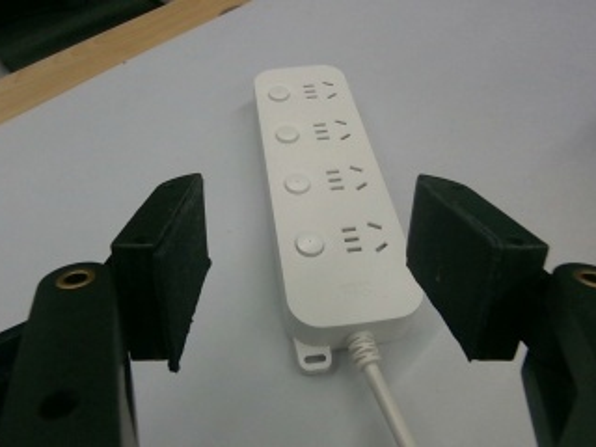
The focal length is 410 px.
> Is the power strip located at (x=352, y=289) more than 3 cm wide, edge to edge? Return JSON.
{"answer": true}
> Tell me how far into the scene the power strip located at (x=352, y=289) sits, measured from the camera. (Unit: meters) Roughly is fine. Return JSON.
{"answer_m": 0.20}
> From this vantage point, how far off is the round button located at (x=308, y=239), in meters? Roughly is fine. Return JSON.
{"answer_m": 0.22}
